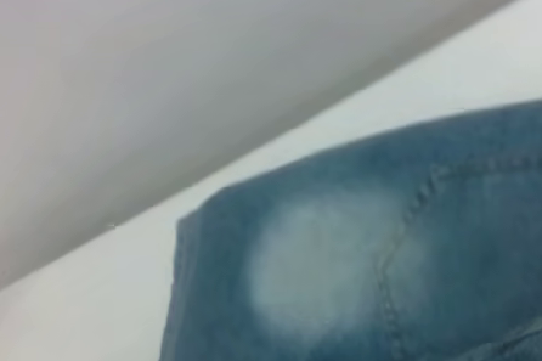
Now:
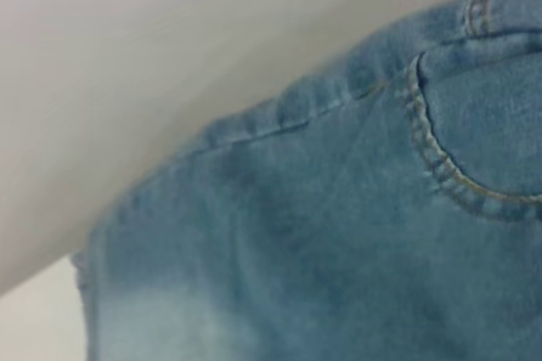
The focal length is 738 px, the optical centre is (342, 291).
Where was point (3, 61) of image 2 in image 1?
[127, 20]
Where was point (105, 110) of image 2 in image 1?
[198, 81]
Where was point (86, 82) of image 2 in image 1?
[192, 51]
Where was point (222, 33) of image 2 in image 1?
[322, 18]
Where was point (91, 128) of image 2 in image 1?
[180, 98]
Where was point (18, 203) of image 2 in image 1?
[86, 170]
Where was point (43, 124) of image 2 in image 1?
[139, 89]
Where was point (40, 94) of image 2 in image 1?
[147, 58]
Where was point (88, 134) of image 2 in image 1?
[174, 104]
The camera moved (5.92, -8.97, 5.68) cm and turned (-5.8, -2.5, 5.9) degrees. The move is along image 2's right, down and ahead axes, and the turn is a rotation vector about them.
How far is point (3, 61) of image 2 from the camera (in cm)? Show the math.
In image 1: (127, 20)
Lens distortion: small
Without the rotation = (127, 20) rotated by (5.8, 2.5, -5.9) degrees = (122, -41)
Parallax in x = 122 - 3 = 119 px
Pixels from centre = 122 - 342 = -220 px
Depth = (focal length * move right - pixels from centre * move ahead) / parallax = (738 * 5.92 - (-220) * 5.68) / 119 = (4368.96 - (-1249.6)) / 119 = 5618.56 / 119 = 47.2 cm
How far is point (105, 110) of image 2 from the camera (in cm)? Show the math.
In image 1: (198, 81)
Lens distortion: small
Without the rotation = (198, 81) rotated by (5.8, 2.5, -5.9) degrees = (202, 15)
Parallax in x = 202 - 105 = 97 px
Pixels from centre = 202 - 342 = -140 px
Depth = (focal length * move right - pixels from centre * move ahead) / parallax = (738 * 5.92 - (-140) * 5.68) / 97 = (4368.96 - (-795.2)) / 97 = 5164.16 / 97 = 53.2 cm
